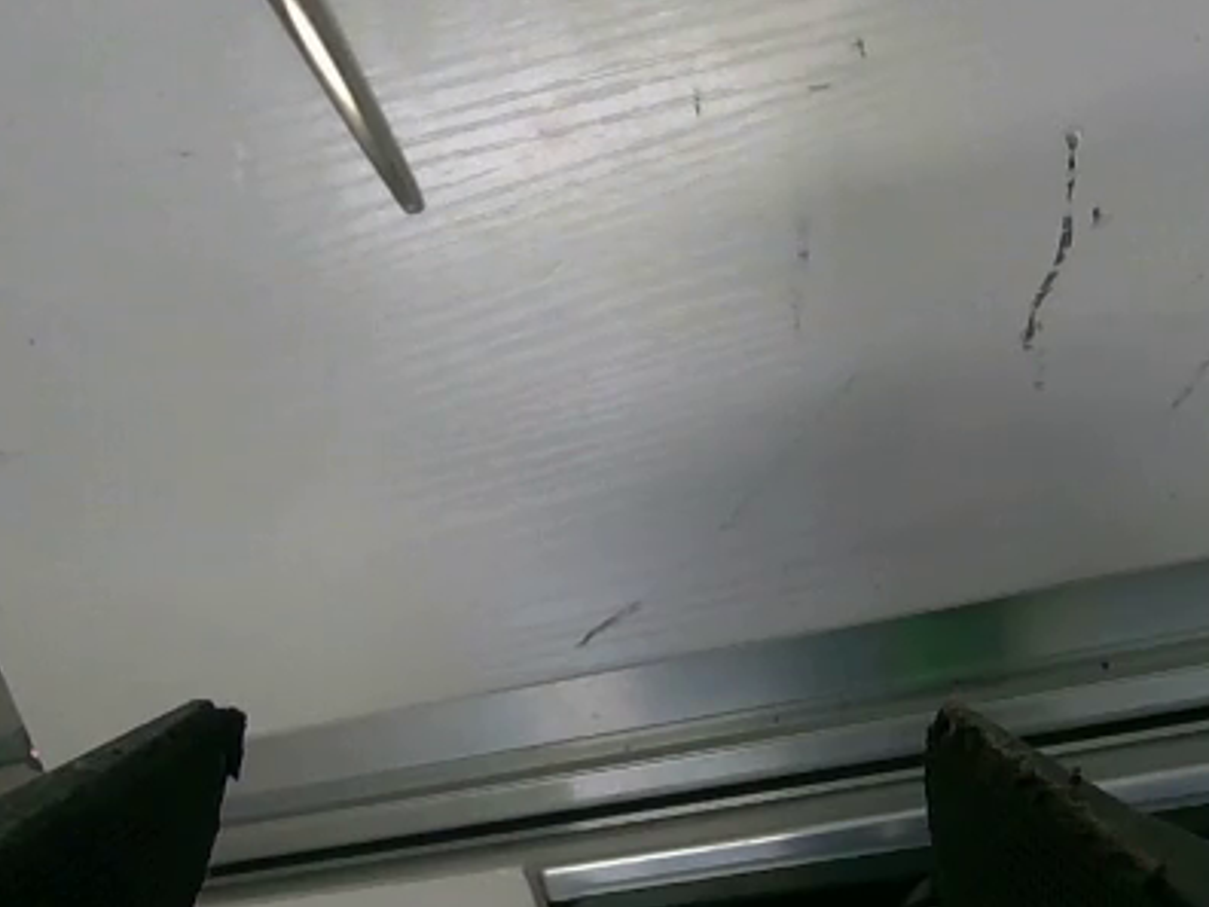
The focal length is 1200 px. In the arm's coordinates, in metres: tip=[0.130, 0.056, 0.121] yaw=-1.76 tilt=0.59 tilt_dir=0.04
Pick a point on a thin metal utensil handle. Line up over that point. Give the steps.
Thin metal utensil handle: pixel (306, 13)
Where the gripper would land: (675, 500)
Gap right in the image ≈ -0.074 m
Gap up in the image ≈ 0.098 m
Image right, in the arm's axes = (cos(yaw), sin(yaw)) = (cos(-1.76), sin(-1.76)) = (-0.188, -0.982)
Image up, in the arm's axes = (-sin(yaw), cos(yaw)) = (0.982, -0.188)
Move = gap right × image right + gap up × image up = -0.074 × (-0.188, -0.982) + 0.098 × (0.982, -0.188) = (0.110, 0.054) m
Target = tip + move = (0.130, 0.056) + (0.110, 0.054) = (0.240, 0.110) m
Length of the move = √(0.110² + 0.054²) = 0.123 m
Lined up already (within 0.02 m)? 0.123 ≥ 0.02, so no
